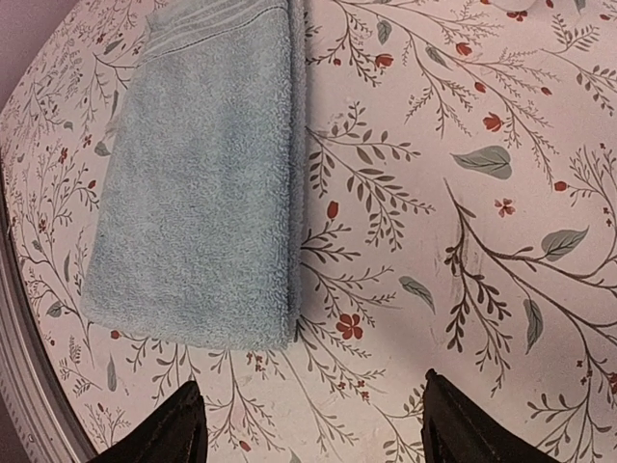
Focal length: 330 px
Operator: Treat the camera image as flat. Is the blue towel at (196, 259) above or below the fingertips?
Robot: Above.
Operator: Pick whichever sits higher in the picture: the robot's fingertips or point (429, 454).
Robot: The robot's fingertips.
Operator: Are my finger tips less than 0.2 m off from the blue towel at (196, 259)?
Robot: Yes.
